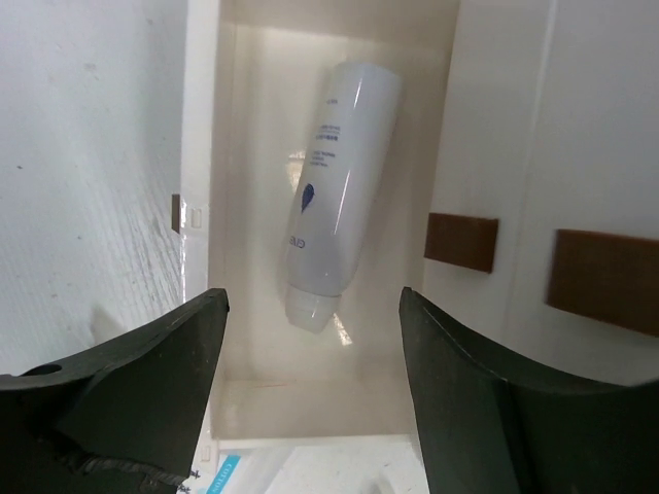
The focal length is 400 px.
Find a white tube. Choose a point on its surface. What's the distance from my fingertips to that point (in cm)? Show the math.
Where the fingertips would meet: at (312, 298), depth ≈ 14.9 cm
White tube: at (335, 206), depth ≈ 22.4 cm
Forward = object depth - fingertip depth = 22.4 - 14.9 = 7.5 cm
Right of the fingertips ≈ 0.9 cm
Down from the fingertips ≈ -4.2 cm
Total distance = √(forward² + right² + down²) = √(7.5² + 0.9² + (-4.2)²) = 8.6 cm
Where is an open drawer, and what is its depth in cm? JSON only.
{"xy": [257, 154], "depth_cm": 26.2}
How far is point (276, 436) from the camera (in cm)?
21.4
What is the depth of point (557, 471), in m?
0.054
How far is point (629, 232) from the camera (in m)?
0.091
